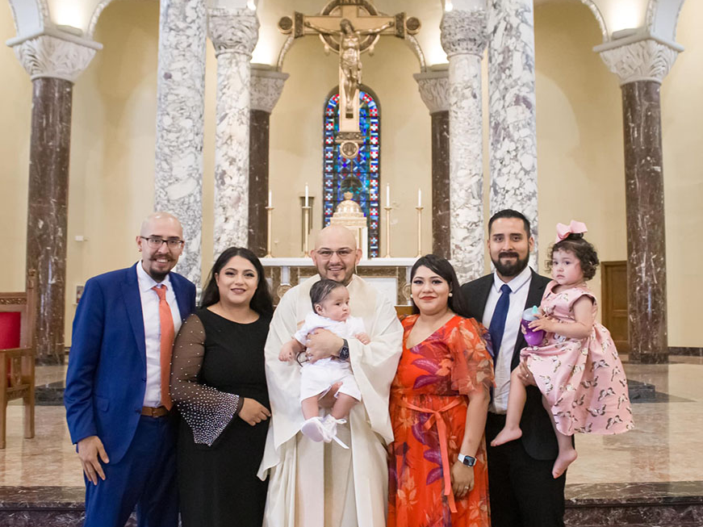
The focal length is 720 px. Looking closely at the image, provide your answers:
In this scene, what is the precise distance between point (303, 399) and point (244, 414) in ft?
0.84

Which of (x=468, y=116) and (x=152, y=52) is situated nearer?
(x=468, y=116)

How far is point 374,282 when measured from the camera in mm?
9131

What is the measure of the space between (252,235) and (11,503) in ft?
33.3

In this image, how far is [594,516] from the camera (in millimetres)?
3932

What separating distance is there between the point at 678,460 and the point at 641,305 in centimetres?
719

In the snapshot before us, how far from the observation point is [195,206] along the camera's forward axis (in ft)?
23.0

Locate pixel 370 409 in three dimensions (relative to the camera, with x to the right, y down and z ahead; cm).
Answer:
(7, 54, 267)

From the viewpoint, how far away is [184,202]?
22.7ft

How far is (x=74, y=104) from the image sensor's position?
13.4m

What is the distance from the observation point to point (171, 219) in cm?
293

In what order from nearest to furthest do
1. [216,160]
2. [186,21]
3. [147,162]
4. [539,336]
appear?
[539,336]
[186,21]
[216,160]
[147,162]

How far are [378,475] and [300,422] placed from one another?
365mm

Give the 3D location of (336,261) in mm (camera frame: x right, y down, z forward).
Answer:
(-62, -10, 2908)

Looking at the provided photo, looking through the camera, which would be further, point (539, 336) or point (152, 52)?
point (152, 52)

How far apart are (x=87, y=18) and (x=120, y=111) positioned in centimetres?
303

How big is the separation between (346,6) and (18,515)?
376 inches

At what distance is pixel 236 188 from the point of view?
9.01 meters

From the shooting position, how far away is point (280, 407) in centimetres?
274

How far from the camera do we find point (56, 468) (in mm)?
4636

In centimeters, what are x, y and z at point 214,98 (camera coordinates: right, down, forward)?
(-282, -340, 1482)

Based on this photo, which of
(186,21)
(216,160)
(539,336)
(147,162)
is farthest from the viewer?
(147,162)

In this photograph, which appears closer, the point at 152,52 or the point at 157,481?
the point at 157,481
